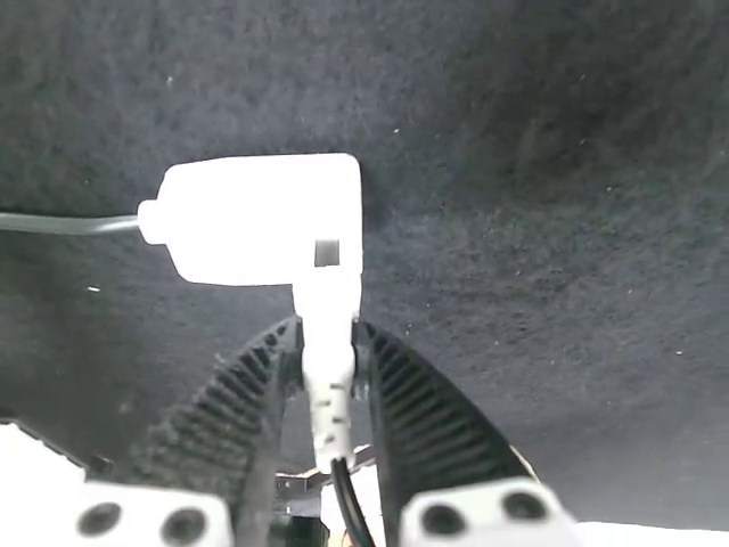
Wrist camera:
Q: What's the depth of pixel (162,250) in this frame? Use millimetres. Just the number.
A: 153
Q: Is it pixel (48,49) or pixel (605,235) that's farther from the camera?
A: pixel (605,235)
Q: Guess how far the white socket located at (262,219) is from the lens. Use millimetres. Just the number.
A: 130
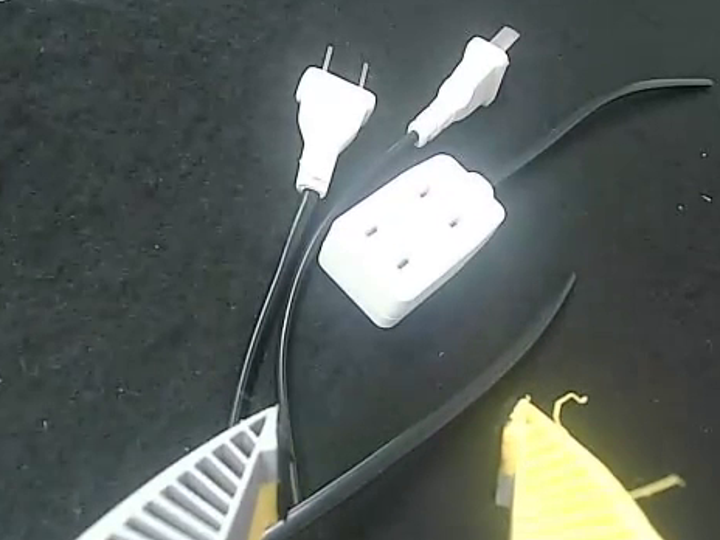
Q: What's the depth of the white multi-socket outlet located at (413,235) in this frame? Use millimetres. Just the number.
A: 188
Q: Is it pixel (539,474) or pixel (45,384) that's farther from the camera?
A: pixel (45,384)
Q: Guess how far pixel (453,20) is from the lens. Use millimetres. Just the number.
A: 259
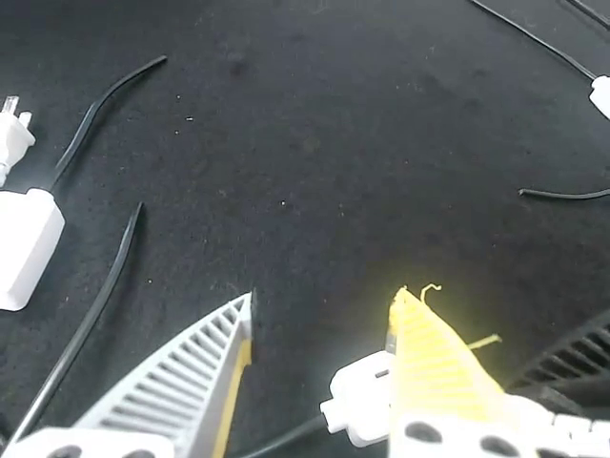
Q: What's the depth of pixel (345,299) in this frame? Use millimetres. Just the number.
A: 207
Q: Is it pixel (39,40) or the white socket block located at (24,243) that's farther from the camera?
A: pixel (39,40)
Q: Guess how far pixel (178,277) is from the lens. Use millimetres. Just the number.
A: 204
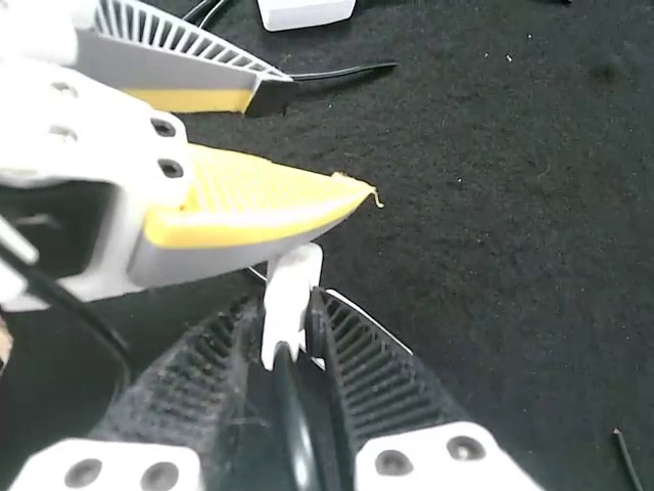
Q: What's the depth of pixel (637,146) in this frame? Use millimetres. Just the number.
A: 258
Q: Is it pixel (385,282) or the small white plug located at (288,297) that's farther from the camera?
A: pixel (385,282)
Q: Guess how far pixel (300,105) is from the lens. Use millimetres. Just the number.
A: 242
